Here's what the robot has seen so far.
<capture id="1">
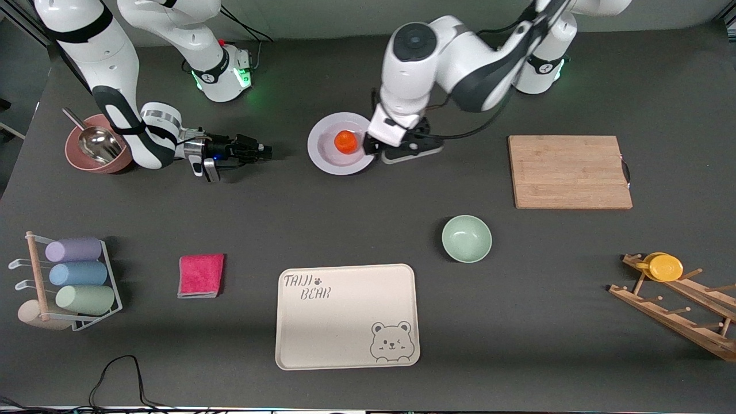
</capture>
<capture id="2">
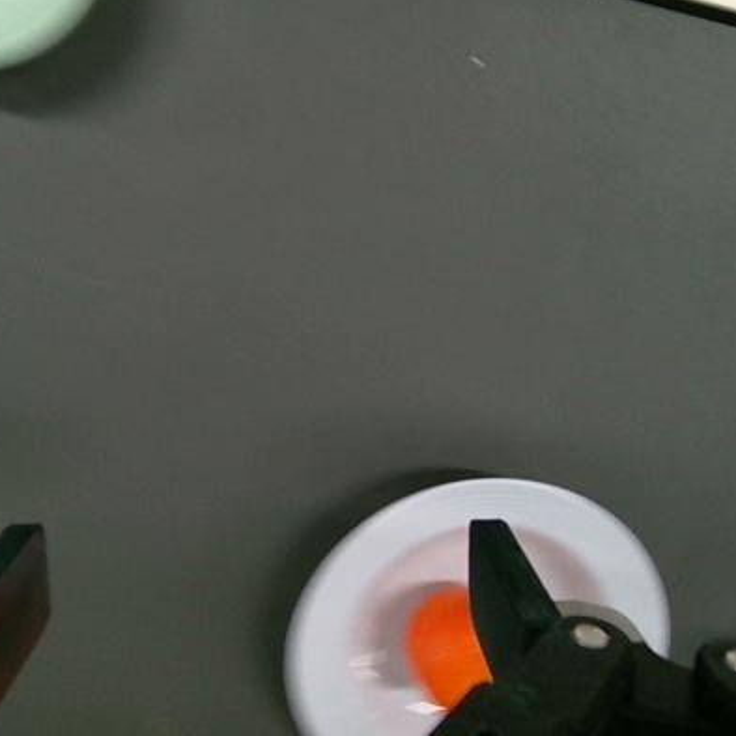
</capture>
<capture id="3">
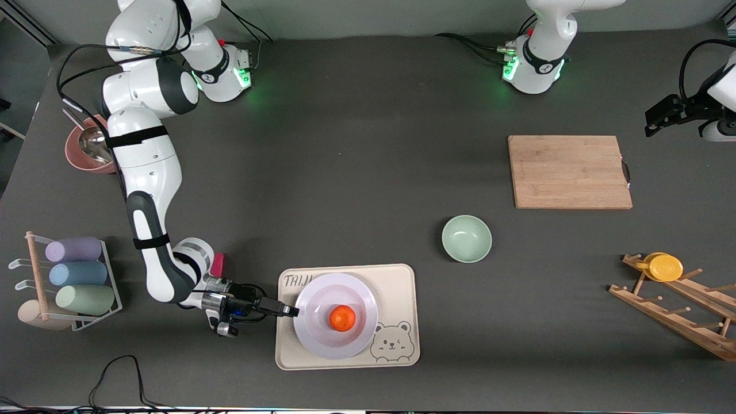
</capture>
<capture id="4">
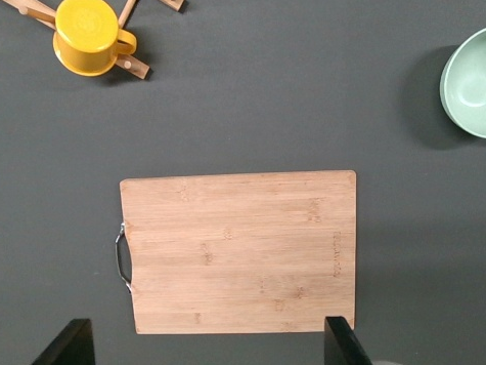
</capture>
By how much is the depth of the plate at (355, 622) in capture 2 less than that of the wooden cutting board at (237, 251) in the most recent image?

15.7cm

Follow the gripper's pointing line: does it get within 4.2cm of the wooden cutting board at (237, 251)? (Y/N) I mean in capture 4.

N

